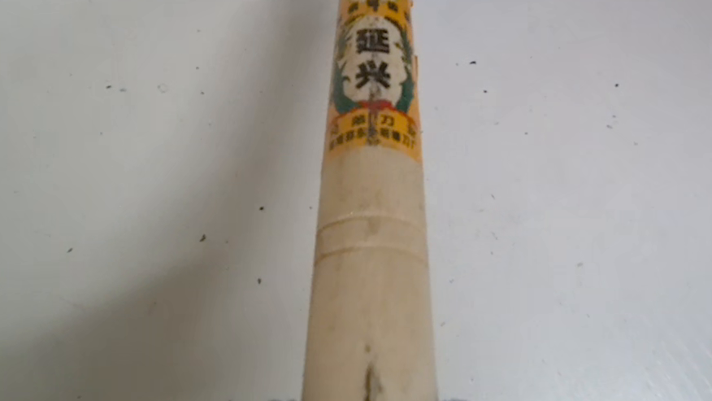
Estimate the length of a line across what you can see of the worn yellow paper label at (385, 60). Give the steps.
True size: about 1.8 cm
Edges: (334, 58), (415, 62)
Apparent size = sqrt((415 - 334)^2 + (62 - 58)^2) = 81 px
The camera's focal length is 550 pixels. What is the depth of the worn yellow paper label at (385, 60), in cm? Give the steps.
Distance from the camera = focal length * true size / apparent size = 550 * 1.8 / 81 = 12.2 cm
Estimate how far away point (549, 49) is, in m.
0.215
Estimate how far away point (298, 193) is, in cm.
17.8
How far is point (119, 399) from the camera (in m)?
0.150
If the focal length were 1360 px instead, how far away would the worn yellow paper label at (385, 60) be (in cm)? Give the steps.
Distance from the camera = focal length * true size / apparent size = 1360 * 1.8 / 81 = 30.2 cm
